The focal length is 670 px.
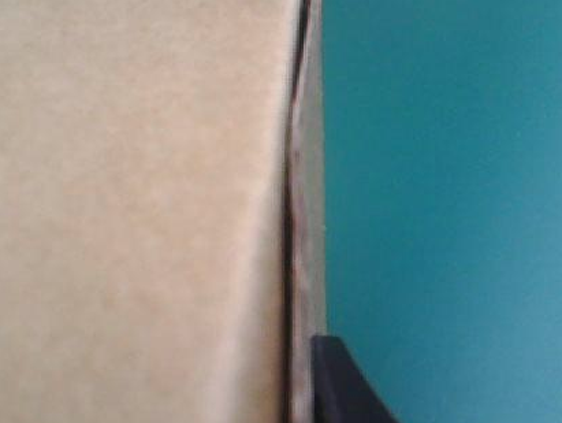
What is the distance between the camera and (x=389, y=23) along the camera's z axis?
0.39 m

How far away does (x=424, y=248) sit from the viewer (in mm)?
300

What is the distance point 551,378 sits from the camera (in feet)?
0.84

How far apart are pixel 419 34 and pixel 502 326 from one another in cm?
17.7

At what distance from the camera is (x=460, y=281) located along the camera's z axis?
0.944 feet

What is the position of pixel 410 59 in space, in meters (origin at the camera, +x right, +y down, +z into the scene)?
(0.070, -0.082, 0.366)

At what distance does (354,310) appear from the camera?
11.49 inches

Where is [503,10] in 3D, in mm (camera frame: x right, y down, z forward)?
(121, -109, 369)

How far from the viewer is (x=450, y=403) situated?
260 mm

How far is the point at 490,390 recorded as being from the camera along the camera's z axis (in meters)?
0.26

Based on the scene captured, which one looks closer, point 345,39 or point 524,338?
point 524,338

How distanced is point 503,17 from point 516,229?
0.13 meters

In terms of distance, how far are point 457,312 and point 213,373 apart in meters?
0.23

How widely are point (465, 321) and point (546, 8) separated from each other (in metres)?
0.19

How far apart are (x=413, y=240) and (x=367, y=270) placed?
0.083 feet

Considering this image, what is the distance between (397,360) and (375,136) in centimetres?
12.0

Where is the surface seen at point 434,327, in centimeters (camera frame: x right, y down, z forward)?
(6.3, 4.8, 27.9)

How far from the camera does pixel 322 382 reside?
100mm

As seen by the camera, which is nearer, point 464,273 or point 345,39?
point 464,273

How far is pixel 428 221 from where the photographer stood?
30.8 cm

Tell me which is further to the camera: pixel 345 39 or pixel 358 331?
pixel 345 39
